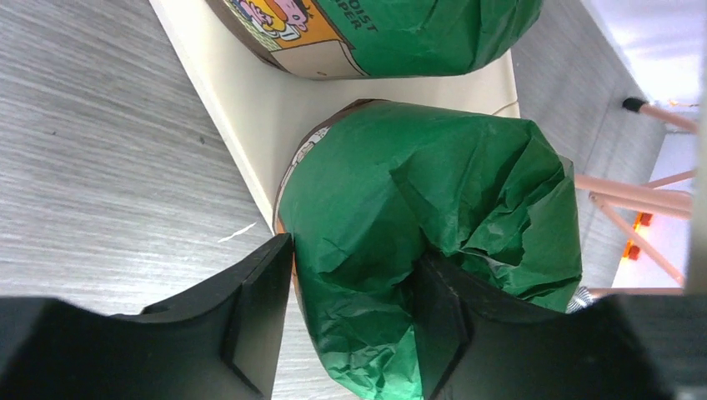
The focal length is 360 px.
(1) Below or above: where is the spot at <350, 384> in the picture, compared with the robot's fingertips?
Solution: Below
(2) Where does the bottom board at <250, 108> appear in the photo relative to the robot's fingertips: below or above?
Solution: Above
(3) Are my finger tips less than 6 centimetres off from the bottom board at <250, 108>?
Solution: No
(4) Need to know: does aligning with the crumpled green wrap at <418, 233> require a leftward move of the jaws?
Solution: No
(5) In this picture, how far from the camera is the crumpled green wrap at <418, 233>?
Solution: 11.7 centimetres
